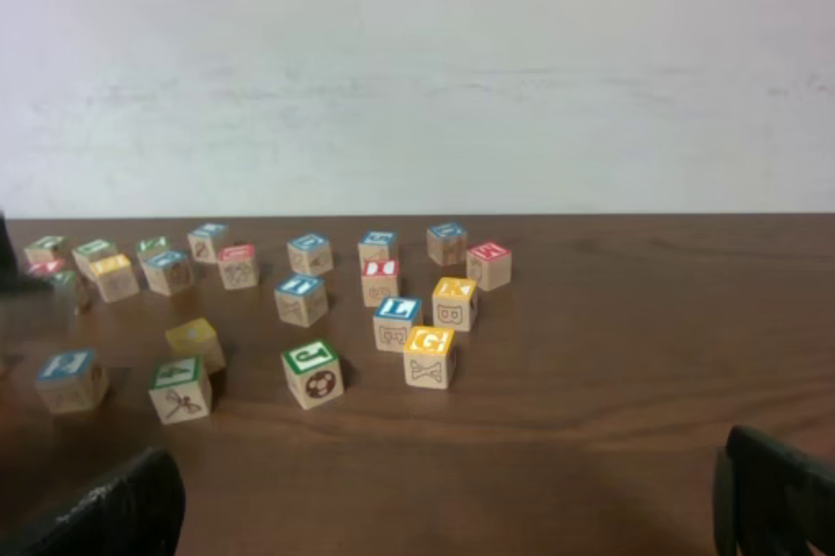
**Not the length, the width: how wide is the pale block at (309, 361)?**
0.036 m

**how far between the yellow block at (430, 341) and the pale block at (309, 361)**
0.080 m

